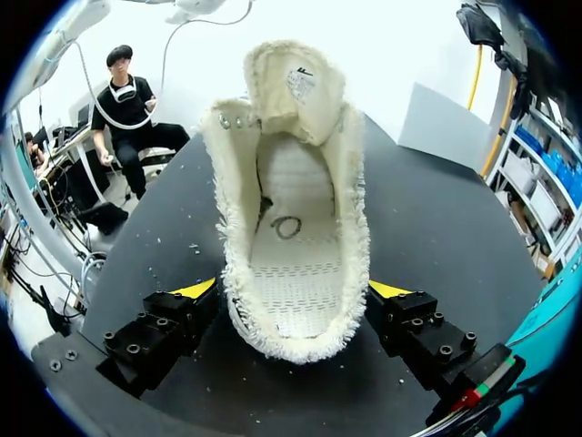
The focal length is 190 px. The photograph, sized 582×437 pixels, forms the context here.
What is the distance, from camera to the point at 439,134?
0.960 feet

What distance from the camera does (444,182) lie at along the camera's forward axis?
24.8 cm

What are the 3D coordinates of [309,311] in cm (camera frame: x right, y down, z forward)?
(1.1, 5.6, 10.2)

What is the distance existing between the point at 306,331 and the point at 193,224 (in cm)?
12.8

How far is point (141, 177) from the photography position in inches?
38.20

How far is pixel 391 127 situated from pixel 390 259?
0.331 metres

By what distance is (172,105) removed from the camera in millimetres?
1211

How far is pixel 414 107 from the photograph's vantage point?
0.266m

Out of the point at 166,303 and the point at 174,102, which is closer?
the point at 166,303

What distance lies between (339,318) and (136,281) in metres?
0.149

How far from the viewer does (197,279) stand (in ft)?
0.397

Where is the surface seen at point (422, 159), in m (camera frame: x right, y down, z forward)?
(0.256, -0.109, 0.298)

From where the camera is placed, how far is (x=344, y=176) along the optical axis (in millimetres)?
96

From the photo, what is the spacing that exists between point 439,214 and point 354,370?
0.678ft

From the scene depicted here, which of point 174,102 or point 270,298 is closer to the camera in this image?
point 270,298

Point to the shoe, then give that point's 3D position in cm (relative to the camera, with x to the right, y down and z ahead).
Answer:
(292, 228), at (0.1, 1.0, 14.7)

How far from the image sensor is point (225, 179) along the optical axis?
0.298 feet

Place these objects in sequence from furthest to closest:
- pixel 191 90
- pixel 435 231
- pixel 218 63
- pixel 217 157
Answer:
pixel 191 90
pixel 218 63
pixel 435 231
pixel 217 157
